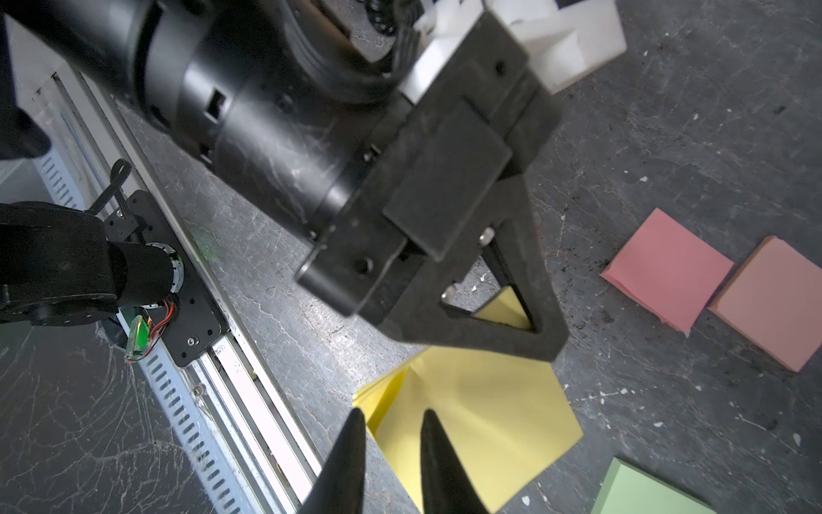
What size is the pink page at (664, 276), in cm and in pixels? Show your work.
Real size ~ 7.7 cm
Edge pixels: (643, 306), (694, 235)
Size in pixels = sqrt((694 - 643)**2 + (306 - 235)**2) = 87 px
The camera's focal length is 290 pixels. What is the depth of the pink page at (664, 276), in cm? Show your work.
Depth = focal length * real size / size in pixels = 290 * 7.7 / 87 = 25.7 cm
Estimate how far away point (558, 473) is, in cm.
26.8
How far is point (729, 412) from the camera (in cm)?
25.1
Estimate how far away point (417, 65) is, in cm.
8.0
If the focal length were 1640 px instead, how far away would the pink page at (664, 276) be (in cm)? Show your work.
Depth = focal length * real size / size in pixels = 1640 * 7.7 / 87 = 145.1 cm
